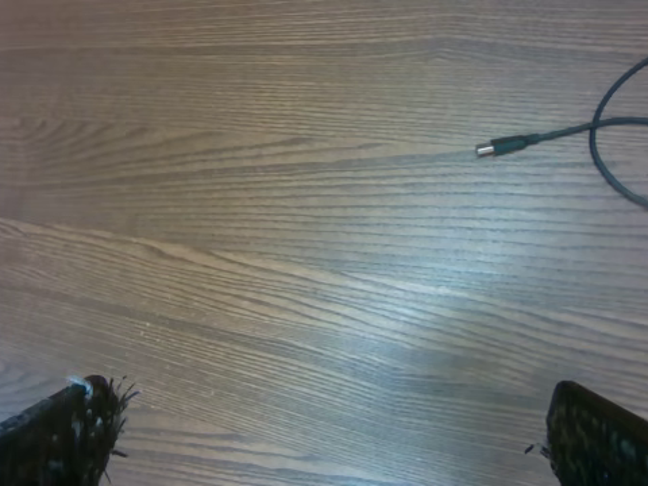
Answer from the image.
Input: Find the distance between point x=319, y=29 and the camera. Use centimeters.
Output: 42.5 cm
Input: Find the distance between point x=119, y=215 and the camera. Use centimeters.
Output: 47.3 cm
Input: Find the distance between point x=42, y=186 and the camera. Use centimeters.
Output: 51.1 cm
